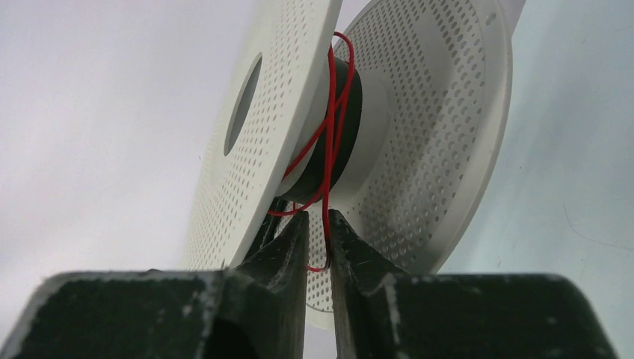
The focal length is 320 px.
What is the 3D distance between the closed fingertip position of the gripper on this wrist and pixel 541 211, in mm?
332

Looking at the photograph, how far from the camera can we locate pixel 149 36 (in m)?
0.558

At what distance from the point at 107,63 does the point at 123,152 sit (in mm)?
157

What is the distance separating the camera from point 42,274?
23.47 inches

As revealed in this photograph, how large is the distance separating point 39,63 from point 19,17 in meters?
0.075

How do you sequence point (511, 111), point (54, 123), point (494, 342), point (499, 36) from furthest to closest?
point (54, 123) → point (511, 111) → point (499, 36) → point (494, 342)

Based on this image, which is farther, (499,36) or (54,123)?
(54,123)

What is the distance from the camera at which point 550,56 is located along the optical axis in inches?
17.09

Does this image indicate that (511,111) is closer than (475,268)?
No

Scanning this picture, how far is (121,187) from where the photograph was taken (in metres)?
0.587

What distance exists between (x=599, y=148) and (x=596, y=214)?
0.228 ft

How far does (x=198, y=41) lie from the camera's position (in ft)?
1.861

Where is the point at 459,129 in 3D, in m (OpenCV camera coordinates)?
(0.053, -0.020, 0.122)

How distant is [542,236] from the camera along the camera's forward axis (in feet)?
1.149

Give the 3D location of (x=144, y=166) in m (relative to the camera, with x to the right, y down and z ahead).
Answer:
(-0.321, -0.027, 0.586)

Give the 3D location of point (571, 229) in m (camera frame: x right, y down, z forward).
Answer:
(0.253, 0.049, 0.319)

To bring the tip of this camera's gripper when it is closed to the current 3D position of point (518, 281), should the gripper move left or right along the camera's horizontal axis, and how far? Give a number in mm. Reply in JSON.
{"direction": "right", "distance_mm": 22}

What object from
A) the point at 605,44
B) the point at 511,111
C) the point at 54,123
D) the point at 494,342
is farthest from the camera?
the point at 54,123

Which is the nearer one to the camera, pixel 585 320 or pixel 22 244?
pixel 585 320

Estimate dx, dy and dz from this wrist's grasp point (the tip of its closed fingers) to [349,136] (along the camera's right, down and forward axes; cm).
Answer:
(1.5, -3.9, 0.7)

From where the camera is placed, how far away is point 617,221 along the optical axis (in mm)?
280

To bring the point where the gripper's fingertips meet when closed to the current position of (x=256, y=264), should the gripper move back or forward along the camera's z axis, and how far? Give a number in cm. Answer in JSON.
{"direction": "back", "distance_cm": 6.4}

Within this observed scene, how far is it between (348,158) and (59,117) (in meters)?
0.628

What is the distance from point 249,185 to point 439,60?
0.096 meters

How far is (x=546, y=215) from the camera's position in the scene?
353mm

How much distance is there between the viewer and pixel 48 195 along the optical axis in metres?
0.577

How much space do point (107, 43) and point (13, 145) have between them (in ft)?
0.803
